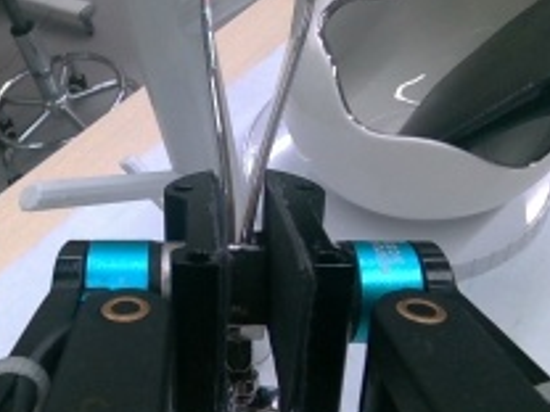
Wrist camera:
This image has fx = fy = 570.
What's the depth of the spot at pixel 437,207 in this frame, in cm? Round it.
26 cm, roughly.
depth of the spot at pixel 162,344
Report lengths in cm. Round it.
7 cm, roughly.
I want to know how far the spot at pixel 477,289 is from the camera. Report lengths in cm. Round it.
Close to 29 cm.
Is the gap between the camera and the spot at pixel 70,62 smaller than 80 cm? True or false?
False
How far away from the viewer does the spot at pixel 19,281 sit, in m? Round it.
0.31 m from the camera.
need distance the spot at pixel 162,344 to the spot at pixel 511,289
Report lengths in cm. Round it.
approx 26 cm
